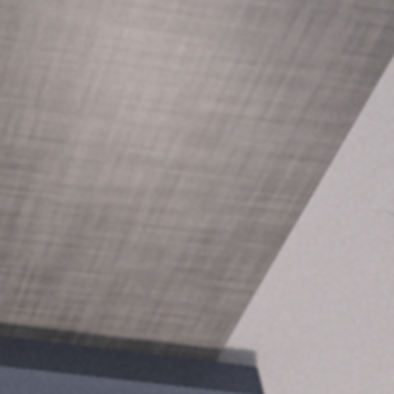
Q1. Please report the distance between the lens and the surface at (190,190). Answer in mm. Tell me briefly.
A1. Looking through the camera, the surface at (190,190) is about 346 mm away.

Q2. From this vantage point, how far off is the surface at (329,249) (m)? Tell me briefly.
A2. Seen from the camera, the surface at (329,249) lies at a depth of 0.378 m.

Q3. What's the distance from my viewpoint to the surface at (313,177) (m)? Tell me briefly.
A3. The surface at (313,177) lies at roughly 0.351 m from the camera.

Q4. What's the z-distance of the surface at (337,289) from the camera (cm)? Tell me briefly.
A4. From where the picture was taken, the surface at (337,289) is about 39.3 cm away.

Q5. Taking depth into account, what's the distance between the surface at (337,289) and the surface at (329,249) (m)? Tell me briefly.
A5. The 3D distance between the surface at (337,289) and the surface at (329,249) comes to 0.021 m.

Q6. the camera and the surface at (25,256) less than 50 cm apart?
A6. yes

